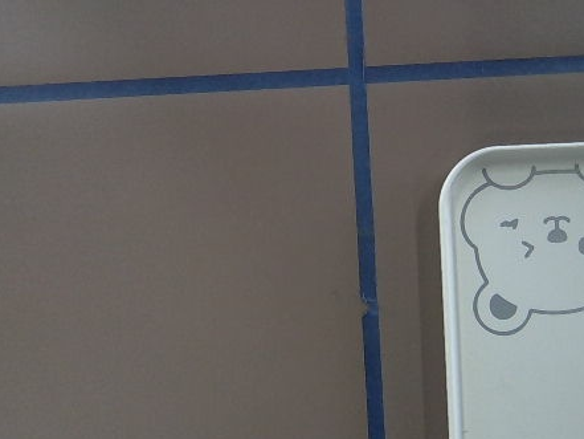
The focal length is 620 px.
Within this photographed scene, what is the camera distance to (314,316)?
36.4cm

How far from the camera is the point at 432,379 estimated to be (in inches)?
14.34

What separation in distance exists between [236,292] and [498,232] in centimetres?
15.9

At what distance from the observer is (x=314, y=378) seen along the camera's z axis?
36.3 centimetres

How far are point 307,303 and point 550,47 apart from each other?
8.19 inches

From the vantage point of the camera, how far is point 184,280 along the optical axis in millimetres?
363

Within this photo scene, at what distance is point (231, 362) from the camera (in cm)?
36.3

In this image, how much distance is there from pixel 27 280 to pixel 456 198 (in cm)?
25.7

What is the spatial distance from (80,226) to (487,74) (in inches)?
10.08

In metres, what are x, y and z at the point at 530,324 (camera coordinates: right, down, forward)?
(0.141, 0.062, 0.364)

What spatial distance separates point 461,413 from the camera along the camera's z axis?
36.0 centimetres

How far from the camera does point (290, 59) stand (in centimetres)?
36.4

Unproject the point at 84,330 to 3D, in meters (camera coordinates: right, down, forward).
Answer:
(-0.123, 0.066, 0.362)

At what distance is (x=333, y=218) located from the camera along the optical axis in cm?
36.4

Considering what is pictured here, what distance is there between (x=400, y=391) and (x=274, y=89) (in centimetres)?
19.4

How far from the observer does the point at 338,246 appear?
36.4 cm

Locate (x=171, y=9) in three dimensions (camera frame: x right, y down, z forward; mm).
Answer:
(-70, -122, 364)
